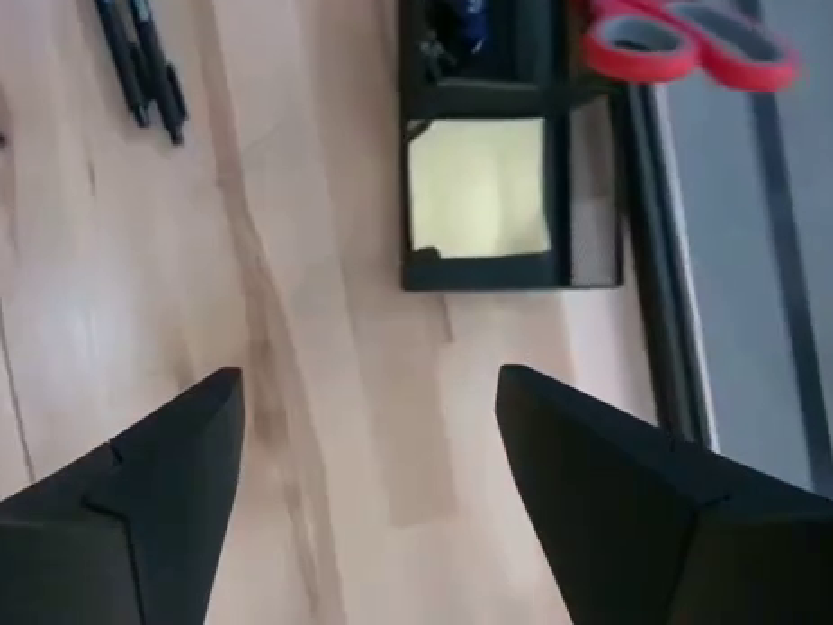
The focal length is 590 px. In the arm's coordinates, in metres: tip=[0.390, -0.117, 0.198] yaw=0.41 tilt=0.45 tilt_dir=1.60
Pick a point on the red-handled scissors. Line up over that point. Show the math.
Red-handled scissors: pixel (670, 35)
Going straight down, the gripper lands at: (282, 354)
Error right in the picture ~ 0.133 m
Error up in the picture ~ 0.125 m
Picture right, in the arm's axes = (cos(yaw), sin(yaw)) = (cos(0.41), sin(0.41)) = (0.917, 0.399)
Picture up, in the arm's axes = (-sin(yaw), cos(yaw)) = (-0.399, 0.917)
Move = error right * picture right + error up * picture up = 0.133 * (0.917, 0.399) + 0.125 * (-0.399, 0.917) = (0.072, 0.168) m
Goal = tip + move = (0.390, -0.117) + (0.072, 0.168) = (0.462, 0.051) m
Distance to move = sqrt(0.072**2 + 0.168**2) = 0.183 m
Already lined up (within 0.02 m)? 0.183 >= 0.02, so no
